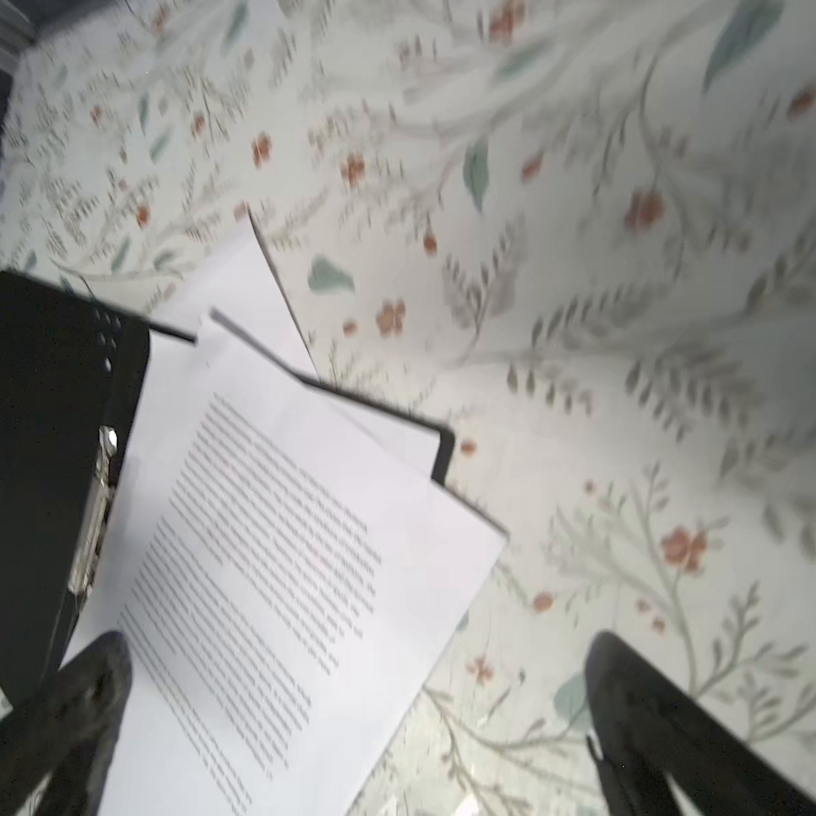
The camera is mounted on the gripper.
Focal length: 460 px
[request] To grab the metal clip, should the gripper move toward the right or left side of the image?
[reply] left
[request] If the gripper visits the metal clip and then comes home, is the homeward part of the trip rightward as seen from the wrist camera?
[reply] yes
